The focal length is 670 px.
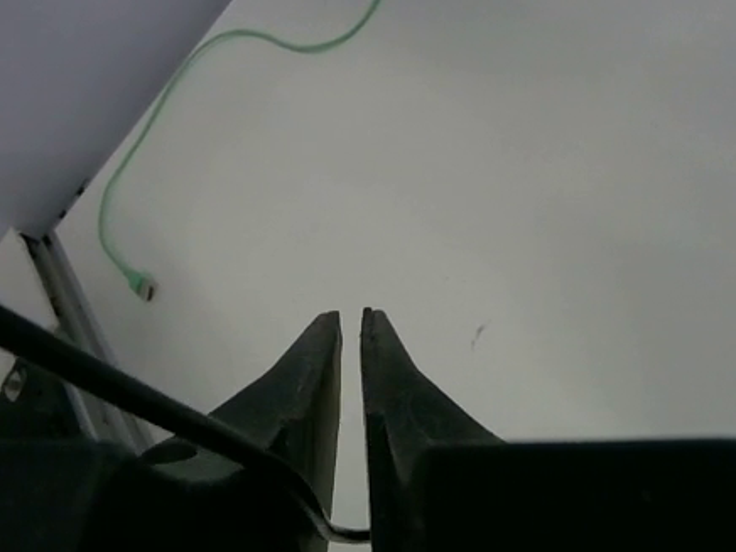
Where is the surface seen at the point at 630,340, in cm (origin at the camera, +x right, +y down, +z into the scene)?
(11.1, 2.7, 28.1)

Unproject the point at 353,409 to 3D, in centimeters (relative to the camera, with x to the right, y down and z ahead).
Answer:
(-0.7, 6.9, 35.1)

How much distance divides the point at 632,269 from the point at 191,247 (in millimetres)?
316

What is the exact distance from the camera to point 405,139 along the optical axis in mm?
405

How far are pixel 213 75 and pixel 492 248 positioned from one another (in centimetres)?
34.6

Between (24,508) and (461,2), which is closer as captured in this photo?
(24,508)

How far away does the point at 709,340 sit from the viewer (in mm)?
263

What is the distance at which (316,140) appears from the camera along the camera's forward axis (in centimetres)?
45.4

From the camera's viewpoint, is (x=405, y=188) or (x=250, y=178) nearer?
(x=405, y=188)

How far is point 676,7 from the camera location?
12.97 inches

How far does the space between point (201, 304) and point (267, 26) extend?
0.821ft

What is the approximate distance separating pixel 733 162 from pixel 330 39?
308mm

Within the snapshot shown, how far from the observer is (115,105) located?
66.7cm

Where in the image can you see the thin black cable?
(34,338)

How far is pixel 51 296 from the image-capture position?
583mm

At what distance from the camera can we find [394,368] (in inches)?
4.28

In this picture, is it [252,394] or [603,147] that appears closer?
[252,394]

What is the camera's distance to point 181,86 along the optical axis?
1.960 feet
